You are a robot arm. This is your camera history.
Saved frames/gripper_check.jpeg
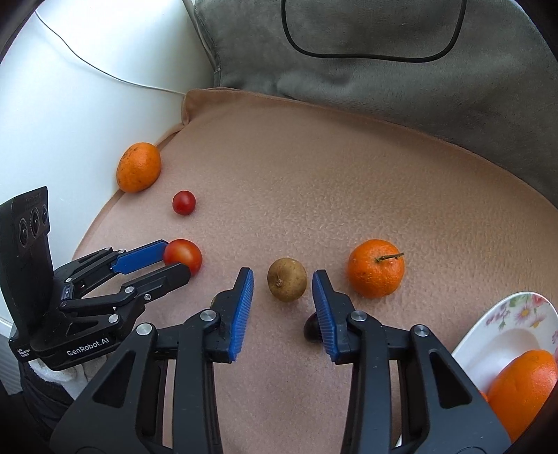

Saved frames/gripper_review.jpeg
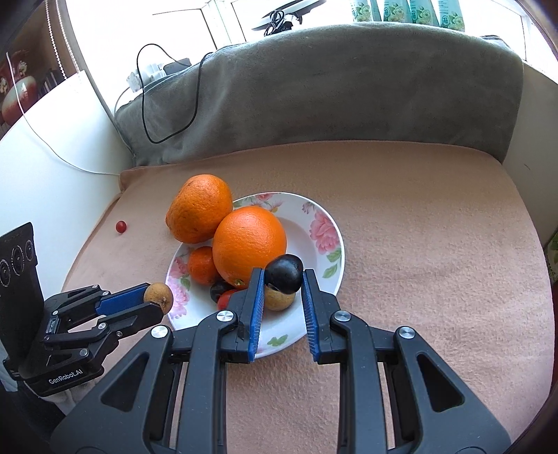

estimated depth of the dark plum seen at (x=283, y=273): 4.4 in.
